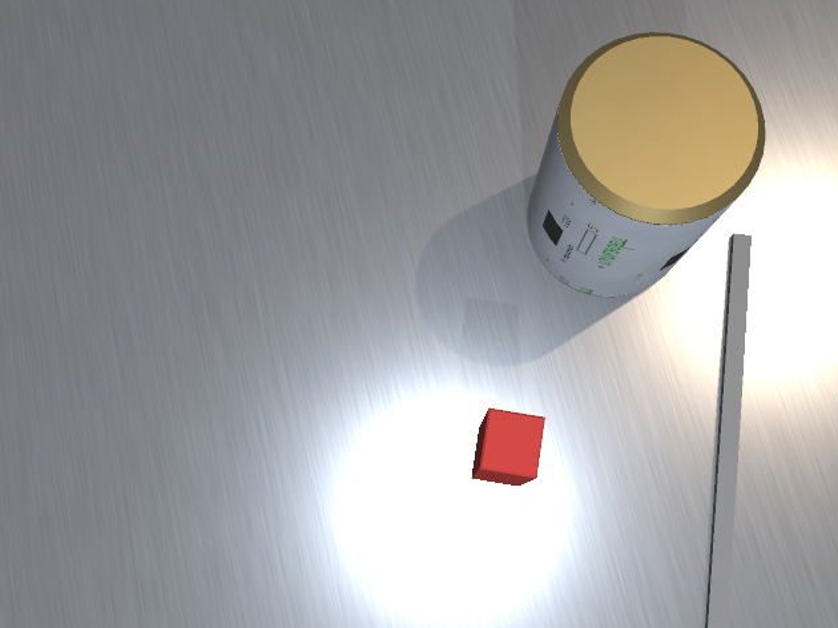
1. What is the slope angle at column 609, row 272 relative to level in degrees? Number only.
90
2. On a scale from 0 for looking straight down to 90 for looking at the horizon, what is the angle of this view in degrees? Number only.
13
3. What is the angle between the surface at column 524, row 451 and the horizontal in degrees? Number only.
0
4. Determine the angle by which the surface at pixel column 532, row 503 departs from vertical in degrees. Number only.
90
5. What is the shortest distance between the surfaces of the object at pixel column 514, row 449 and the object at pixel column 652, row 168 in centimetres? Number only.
7.0
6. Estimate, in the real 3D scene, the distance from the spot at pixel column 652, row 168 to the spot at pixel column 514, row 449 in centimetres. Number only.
11.2
